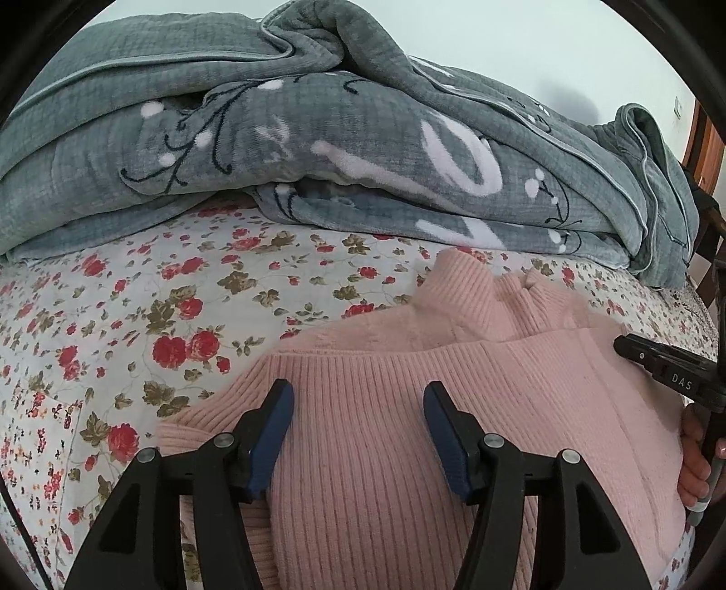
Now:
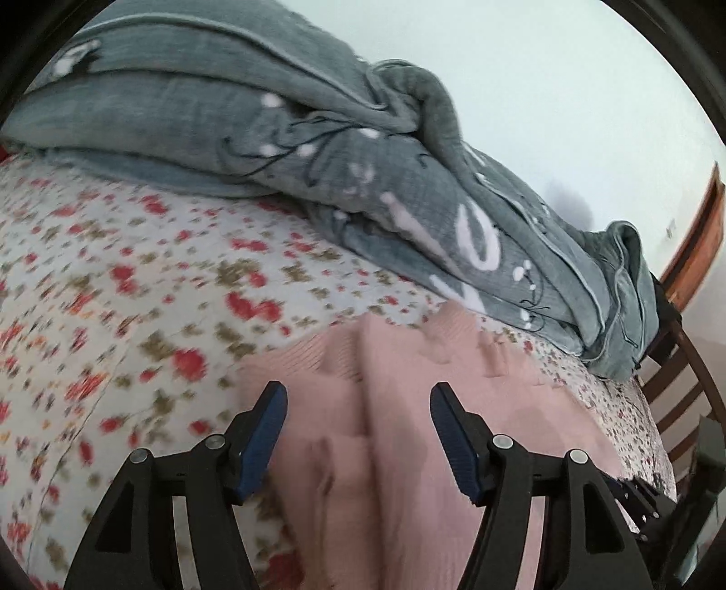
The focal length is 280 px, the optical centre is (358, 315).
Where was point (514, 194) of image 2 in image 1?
[497, 96]
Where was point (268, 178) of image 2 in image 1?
[183, 186]
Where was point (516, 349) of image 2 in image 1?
[553, 283]
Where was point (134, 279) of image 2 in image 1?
[77, 359]
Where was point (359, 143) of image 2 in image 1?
[260, 101]
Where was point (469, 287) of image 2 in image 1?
[475, 221]
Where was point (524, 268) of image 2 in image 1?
[537, 179]
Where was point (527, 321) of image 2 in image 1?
[560, 243]
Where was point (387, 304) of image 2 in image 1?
[362, 279]
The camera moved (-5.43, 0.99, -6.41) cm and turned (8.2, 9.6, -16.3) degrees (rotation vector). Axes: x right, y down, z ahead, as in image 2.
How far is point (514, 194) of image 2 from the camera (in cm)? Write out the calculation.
Match in image 1: (497, 96)
Lens distortion: too large to triangulate
Estimated depth ≈ 38.6 cm
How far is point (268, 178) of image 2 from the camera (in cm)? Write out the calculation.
Match in image 1: (183, 186)
Lens distortion: too large to triangulate
Estimated depth ≈ 23.7 cm
